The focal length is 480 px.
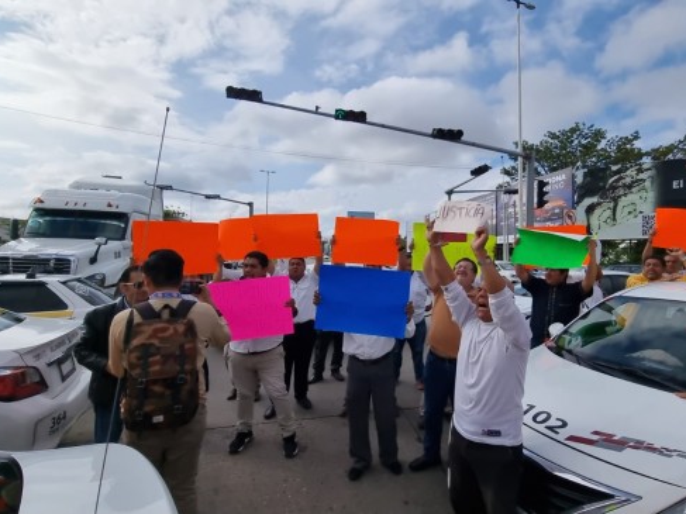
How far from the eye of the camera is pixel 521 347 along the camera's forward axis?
2.50 metres

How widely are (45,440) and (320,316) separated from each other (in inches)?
83.1

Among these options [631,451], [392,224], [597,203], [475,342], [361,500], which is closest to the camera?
[631,451]

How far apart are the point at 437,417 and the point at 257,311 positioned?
71.5 inches

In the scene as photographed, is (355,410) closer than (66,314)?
Yes

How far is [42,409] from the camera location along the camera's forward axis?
11.2 feet

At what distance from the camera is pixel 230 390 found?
637cm

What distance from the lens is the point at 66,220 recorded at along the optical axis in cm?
1230

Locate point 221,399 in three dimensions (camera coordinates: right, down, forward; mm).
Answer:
(-1469, 1747, 6019)

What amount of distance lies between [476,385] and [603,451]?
2.29 ft

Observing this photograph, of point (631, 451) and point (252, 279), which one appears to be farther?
point (252, 279)

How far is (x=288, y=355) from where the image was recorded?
19.9 ft

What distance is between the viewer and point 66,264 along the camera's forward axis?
35.7ft

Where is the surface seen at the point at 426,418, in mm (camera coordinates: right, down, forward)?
(717, 1389, 4045)

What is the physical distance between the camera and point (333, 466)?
13.6 feet

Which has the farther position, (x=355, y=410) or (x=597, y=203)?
(x=597, y=203)

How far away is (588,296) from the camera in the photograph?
186 inches

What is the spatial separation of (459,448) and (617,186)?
2866cm

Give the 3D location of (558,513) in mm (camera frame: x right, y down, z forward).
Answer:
(1071, 1274, 2284)

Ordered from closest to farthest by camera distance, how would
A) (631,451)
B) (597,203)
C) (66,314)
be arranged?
(631,451), (66,314), (597,203)

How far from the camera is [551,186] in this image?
26.2 metres

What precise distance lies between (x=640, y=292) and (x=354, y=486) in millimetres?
2796

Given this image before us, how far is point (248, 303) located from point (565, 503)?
115 inches
